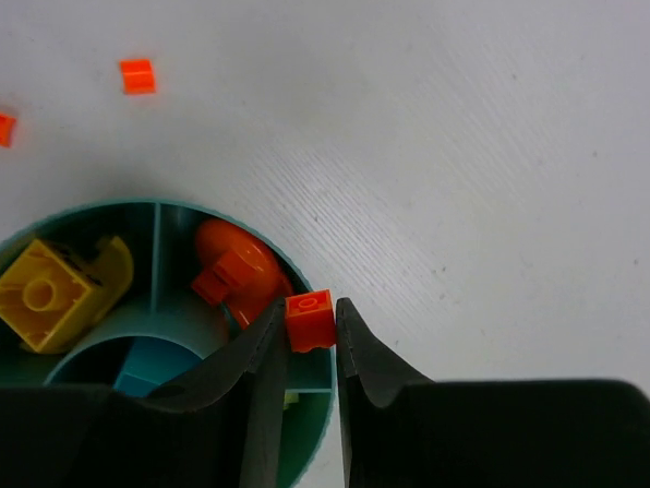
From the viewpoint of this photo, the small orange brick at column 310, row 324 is 14 centimetres away.
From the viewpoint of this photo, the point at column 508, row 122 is 29 centimetres away.
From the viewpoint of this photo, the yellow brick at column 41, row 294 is 17 centimetres away.
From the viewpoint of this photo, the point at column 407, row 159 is 28 centimetres away.
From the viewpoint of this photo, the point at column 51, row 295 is 17 centimetres away.
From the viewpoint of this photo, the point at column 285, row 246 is 27 centimetres away.
